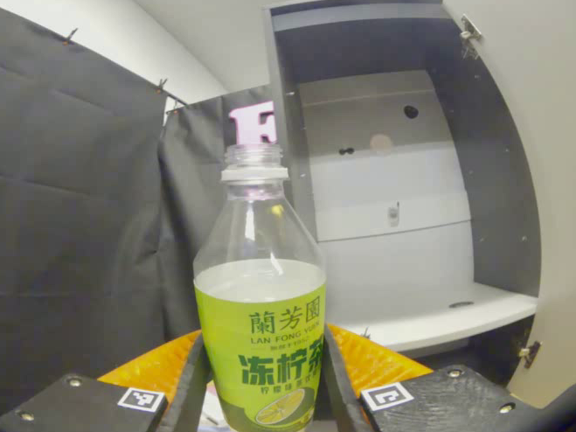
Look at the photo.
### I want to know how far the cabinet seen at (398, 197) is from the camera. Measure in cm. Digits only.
62.1

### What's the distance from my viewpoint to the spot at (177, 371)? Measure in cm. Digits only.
9.0

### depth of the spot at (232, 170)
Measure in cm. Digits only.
10.8

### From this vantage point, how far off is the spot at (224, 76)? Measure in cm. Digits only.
278.3

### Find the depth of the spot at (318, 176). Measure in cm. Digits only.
66.5

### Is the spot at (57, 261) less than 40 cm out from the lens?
No

